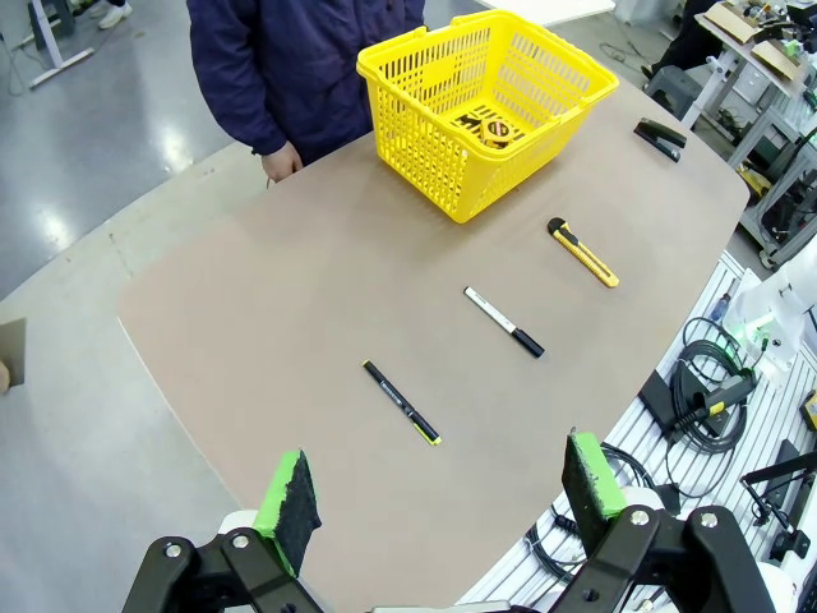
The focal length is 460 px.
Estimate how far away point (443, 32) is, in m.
0.620
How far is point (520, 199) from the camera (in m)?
0.724
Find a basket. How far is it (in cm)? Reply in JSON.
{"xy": [562, 90], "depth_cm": 70.1}
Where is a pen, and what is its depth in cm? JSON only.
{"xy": [401, 401], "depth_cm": 54.6}
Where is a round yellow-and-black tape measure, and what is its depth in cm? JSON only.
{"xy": [489, 125], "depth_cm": 77.5}
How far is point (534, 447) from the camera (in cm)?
54.4
